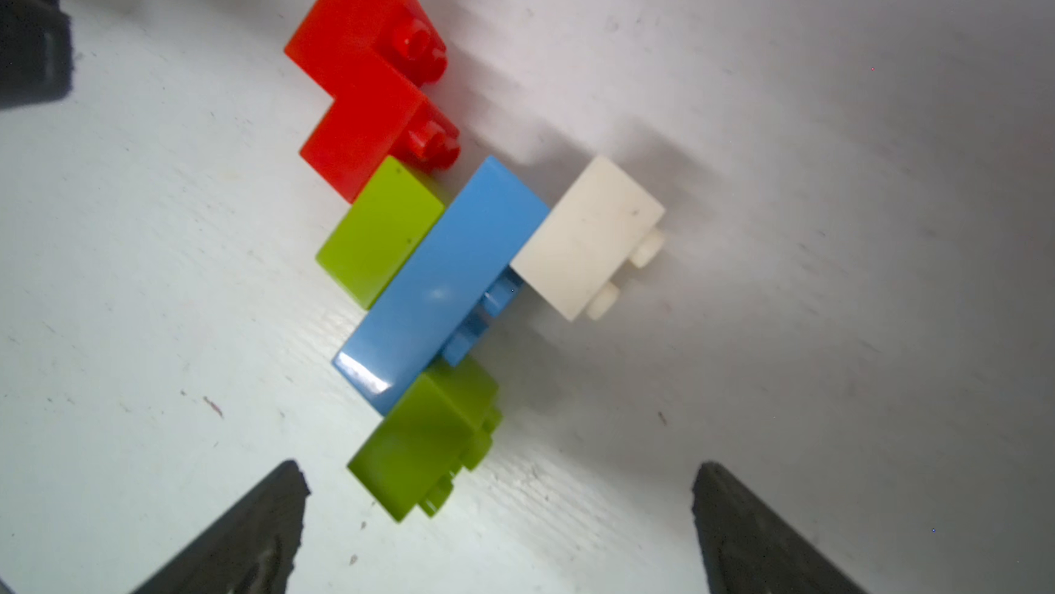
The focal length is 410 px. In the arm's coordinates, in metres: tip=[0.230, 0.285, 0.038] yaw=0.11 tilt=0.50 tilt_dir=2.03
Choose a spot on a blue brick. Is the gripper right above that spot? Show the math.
Blue brick: pixel (454, 284)
Going straight down, the gripper lands at: (510, 428)
Error right in the image: about -0.010 m
Error up in the image: about 0.044 m
Image right, in the arm's axes = (cos(yaw), sin(yaw)) = (cos(0.11), sin(0.11)) = (0.994, 0.110)
Image up, in the arm's axes = (-sin(yaw), cos(yaw)) = (-0.110, 0.994)
Move = error right * image right + error up * image up = -0.010 * (0.994, 0.110) + 0.044 * (-0.110, 0.994) = (-0.015, 0.043) m
Goal = tip + move = (0.230, 0.285) + (-0.015, 0.043) = (0.215, 0.328) m
Length of the move = sqrt((-0.015)^2 + 0.043^2) = 0.046 m
Lined up (within 0.02 m)? 0.046 >= 0.02, so no
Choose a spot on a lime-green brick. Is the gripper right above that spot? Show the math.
Lime-green brick: pixel (398, 208)
Going straight down, the gripper lands at: (510, 428)
Error right in the image: about -0.024 m
Error up in the image: about 0.062 m
Image right, in the arm's axes = (cos(yaw), sin(yaw)) = (cos(0.11), sin(0.11)) = (0.994, 0.110)
Image up, in the arm's axes = (-sin(yaw), cos(yaw)) = (-0.110, 0.994)
Move = error right * image right + error up * image up = -0.024 * (0.994, 0.110) + 0.062 * (-0.110, 0.994) = (-0.031, 0.059) m
Goal = tip + move = (0.230, 0.285) + (-0.031, 0.059) = (0.199, 0.344) m
Length of the move = sqrt((-0.031)^2 + 0.059^2) = 0.067 m
Lined up (within 0.02 m)? 0.067 >= 0.02, so no
